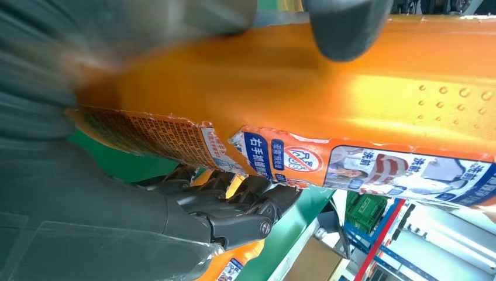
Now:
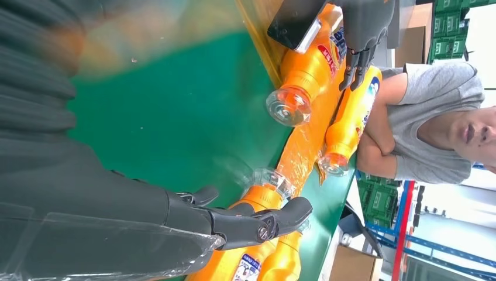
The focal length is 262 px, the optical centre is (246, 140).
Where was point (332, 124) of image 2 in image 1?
hidden
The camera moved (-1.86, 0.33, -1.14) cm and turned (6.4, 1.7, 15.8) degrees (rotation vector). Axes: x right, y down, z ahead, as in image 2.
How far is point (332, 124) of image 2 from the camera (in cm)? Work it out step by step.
Match in image 1: hidden, so can't triangulate
Depth ≈ 62.8 cm
